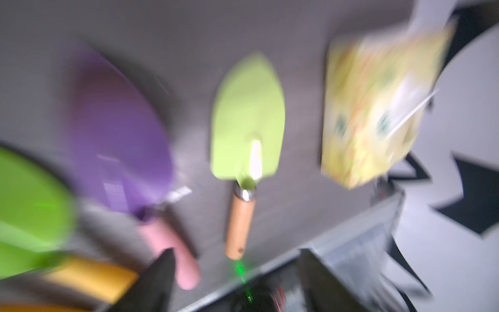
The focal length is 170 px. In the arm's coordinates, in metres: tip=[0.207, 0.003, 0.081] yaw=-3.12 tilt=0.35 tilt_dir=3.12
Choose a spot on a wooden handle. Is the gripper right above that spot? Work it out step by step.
Wooden handle: pixel (241, 211)
Spot straight below the gripper: (212, 172)
Gap right in the image ≈ 0.024 m
Gap up in the image ≈ -0.040 m
Image right, in the arm's axes = (cos(yaw), sin(yaw)) = (cos(-3.12), sin(-3.12)) = (-1.000, -0.022)
Image up, in the arm's axes = (-sin(yaw), cos(yaw)) = (0.022, -1.000)
Move = gap right × image right + gap up × image up = 0.024 × (-1.000, -0.022) + (-0.040) × (0.022, -1.000) = (-0.025, 0.039) m
New position = tip + move = (0.207, 0.003) + (-0.025, 0.039) = (0.182, 0.042) m
Length of the move = √((-0.025)² + 0.039²) = 0.046 m
Lined up (within 0.02 m)? 0.046 ≥ 0.02, so no
